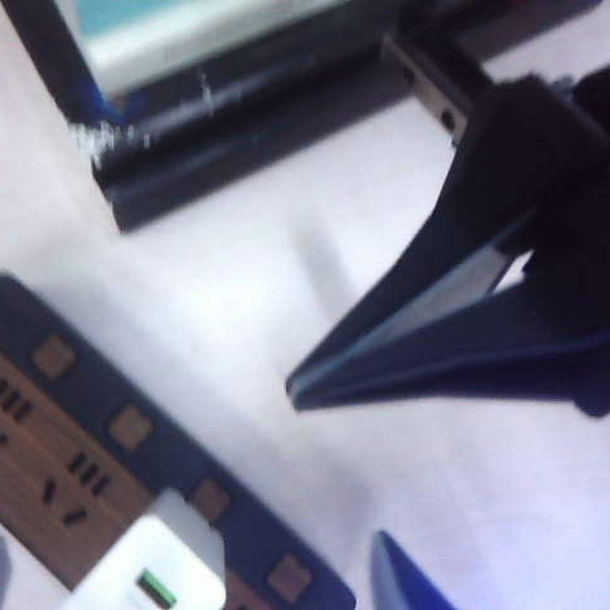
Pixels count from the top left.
Prompt: How far the fingers are from the power strip at [23, 412] in m? Reply in plain English.
Response: Distance from the fingertips to the power strip at [23, 412]: 0.154 meters.

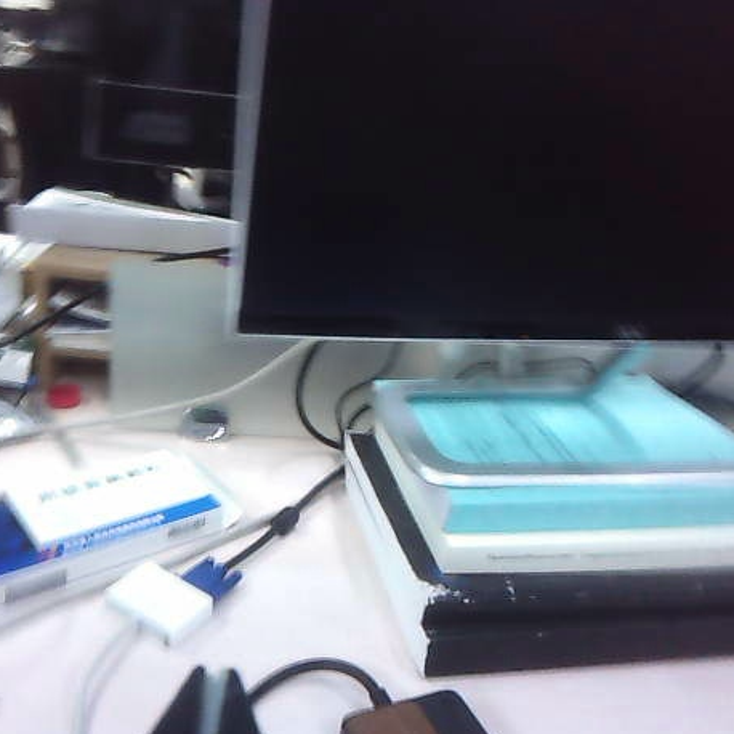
Prompt: How far the fingers are from the monitor at [470, 169] in m? Tell me briefly.
Response: Distance from the fingertips to the monitor at [470, 169]: 0.392 meters.

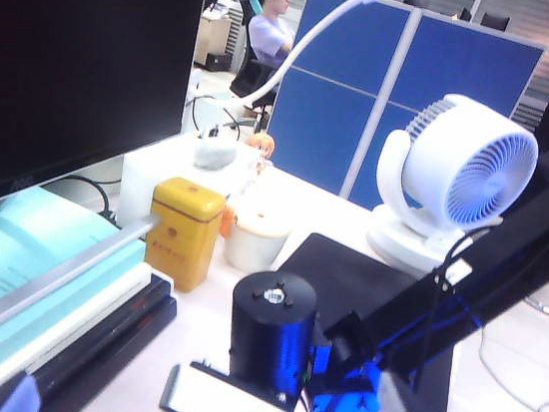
Prompt: How far the fingers are from the monitor at [57, 62] in m? Tell me briefly.
Response: Distance from the fingertips to the monitor at [57, 62]: 0.359 meters.

